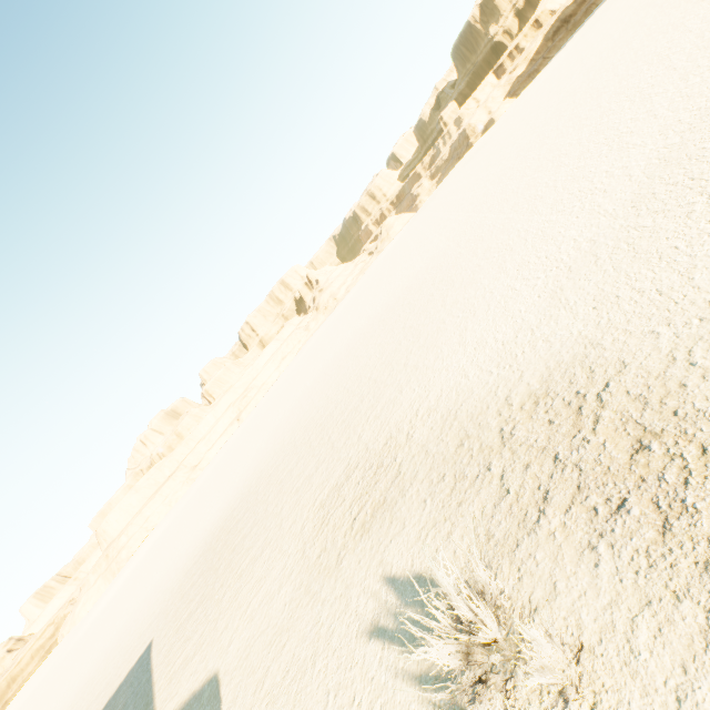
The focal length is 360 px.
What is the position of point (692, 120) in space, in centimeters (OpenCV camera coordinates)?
(904, -628, 950)

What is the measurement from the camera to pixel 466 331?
40.3ft

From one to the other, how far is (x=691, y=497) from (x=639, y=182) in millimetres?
9286

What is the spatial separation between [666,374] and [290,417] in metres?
29.0

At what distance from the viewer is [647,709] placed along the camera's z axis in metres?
3.12

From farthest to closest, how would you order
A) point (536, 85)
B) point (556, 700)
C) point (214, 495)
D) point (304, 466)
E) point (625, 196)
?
point (536, 85)
point (214, 495)
point (304, 466)
point (625, 196)
point (556, 700)

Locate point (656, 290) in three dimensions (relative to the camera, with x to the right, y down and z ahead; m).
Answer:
(5.44, -1.17, 6.41)

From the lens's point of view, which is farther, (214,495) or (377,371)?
(214,495)

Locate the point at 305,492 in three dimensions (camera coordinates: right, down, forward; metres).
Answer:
(-2.02, 5.60, 14.52)

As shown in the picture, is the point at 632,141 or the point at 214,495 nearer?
the point at 632,141

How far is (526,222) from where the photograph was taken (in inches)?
593

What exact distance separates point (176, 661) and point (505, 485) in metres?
14.9

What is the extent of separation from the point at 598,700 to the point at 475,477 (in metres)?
3.63

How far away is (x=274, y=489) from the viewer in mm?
18844

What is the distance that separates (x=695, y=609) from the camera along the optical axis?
10.8 ft

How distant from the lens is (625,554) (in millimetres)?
4043

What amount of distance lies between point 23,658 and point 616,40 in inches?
4975

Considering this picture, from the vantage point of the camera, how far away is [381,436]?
12078mm

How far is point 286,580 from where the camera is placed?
10.5 metres

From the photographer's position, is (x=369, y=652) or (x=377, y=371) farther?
(x=377, y=371)

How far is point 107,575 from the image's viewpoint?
6825 cm

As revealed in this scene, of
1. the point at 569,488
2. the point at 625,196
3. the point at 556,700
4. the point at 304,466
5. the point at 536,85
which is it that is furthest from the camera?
the point at 536,85

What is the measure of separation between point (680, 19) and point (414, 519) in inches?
1026
